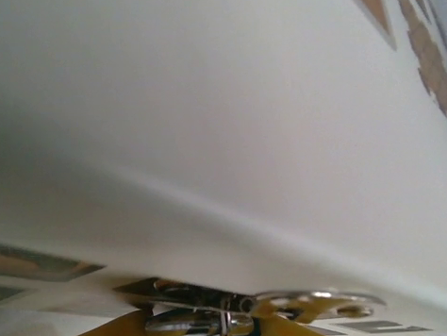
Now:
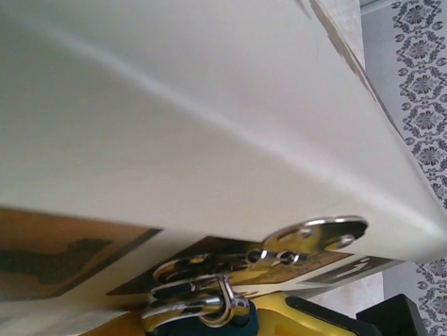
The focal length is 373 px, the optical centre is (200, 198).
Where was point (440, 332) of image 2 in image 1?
out of view
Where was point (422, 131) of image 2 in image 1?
out of view
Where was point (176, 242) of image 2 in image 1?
moved
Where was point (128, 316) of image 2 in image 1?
on the gripper
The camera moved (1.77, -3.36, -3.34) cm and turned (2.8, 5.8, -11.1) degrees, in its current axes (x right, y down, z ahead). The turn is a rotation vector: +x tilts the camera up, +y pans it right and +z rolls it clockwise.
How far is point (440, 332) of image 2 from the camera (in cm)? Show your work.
Same point in image 1: out of view, so can't triangulate
Estimated depth ≈ 57.9 cm
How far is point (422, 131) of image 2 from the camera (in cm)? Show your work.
Same point in image 1: out of view, so can't triangulate
Estimated depth ≈ 60.5 cm
